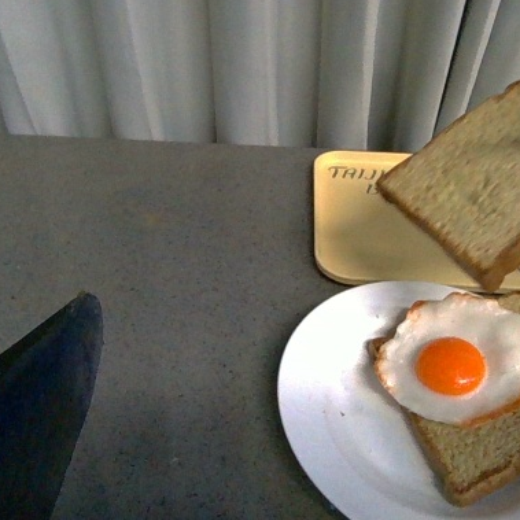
**Question:** What is the plate located at <356, 447>'s position relative to the fingertips, in the tool frame?
Options: left by 5 cm, then up by 24 cm, then forward by 14 cm | left by 5 cm, then down by 24 cm, then forward by 14 cm | right by 5 cm, then down by 24 cm, then forward by 14 cm | right by 5 cm, then up by 24 cm, then forward by 14 cm
**Answer:** right by 5 cm, then down by 24 cm, then forward by 14 cm

